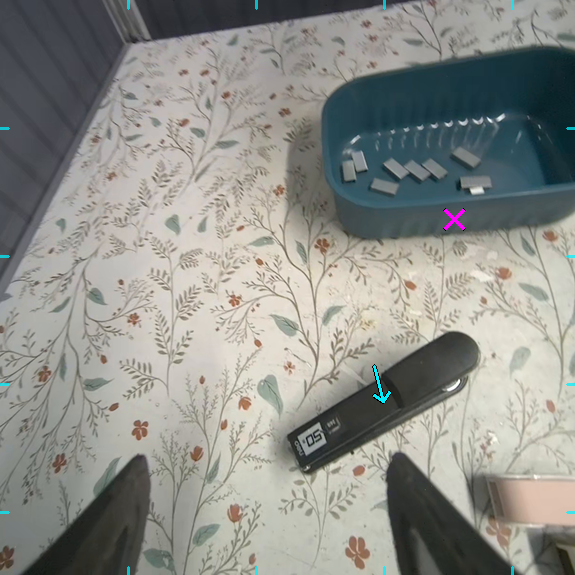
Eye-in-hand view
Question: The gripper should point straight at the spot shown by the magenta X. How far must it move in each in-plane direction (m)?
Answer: Move 0.168 meters to the right and 0.010 meters up.

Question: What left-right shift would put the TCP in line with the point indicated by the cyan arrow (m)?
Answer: Looks like 0.083 meters to the right.

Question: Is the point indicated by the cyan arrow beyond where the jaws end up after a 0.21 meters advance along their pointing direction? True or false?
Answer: false

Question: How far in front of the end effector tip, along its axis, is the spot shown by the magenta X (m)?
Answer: 0.216 meters from the fingertips.

